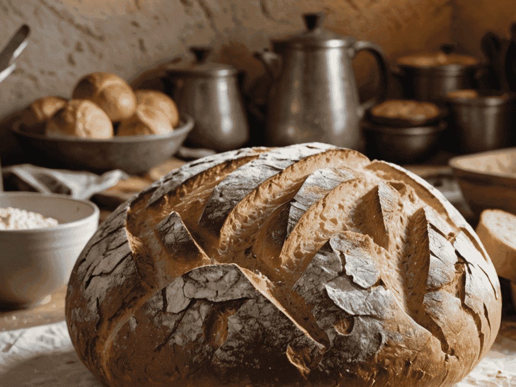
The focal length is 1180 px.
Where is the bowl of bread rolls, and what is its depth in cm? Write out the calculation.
Location: (104, 127)
Edges: (13, 127), (191, 127)
Span in pixels = 191 - 13 = 178 px
Actual span: about 25.6 cm
Distance from the camera = focal length * actual span / span in pixels = 1180 * 25.6 / 178 = 169.7 cm
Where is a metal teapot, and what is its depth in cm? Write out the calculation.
Location: (317, 87)
Edges: (306, 140), (322, 15)
Span in pixels = sqrt((322 - 306)^2 + (140 - 15)^2) = 126 px
Actual span: about 19.5 cm
Distance from the camera = focal length * actual span / span in pixels = 1180 * 19.5 / 126 = 182.6 cm
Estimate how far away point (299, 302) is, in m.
1.092
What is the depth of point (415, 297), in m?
1.120
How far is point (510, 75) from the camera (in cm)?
202.4
